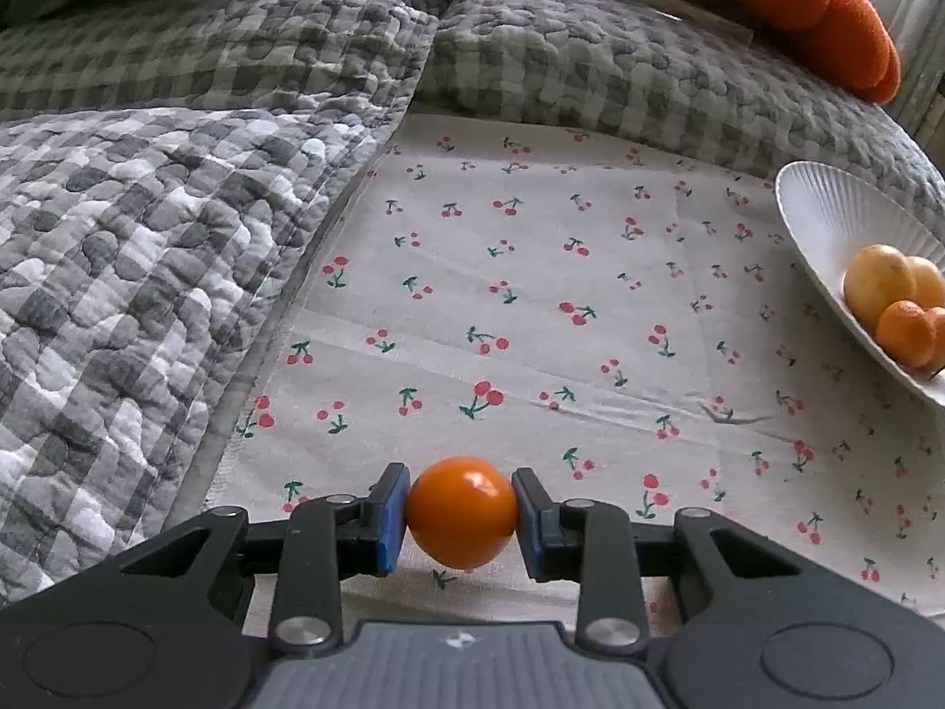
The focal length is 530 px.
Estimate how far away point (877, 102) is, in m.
0.40
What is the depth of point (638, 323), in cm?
23.8
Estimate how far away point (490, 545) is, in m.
0.13
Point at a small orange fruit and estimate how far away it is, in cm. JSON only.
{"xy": [903, 331], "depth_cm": 19.9}
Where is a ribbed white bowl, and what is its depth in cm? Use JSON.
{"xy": [833, 213], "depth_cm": 28.8}
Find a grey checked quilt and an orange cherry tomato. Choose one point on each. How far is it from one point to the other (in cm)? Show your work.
Grey checked quilt: at (108, 236), depth ~ 16.1 cm
Orange cherry tomato: at (461, 509), depth ~ 12.7 cm
Difference across the image ~ 15.5 cm
Depth difference = 16.1 - 12.7 = 3.4 cm
Distance = sqrt(difference across the image**2 + depth difference**2) = sqrt(15.5**2 + 3.4**2) = 15.9 cm
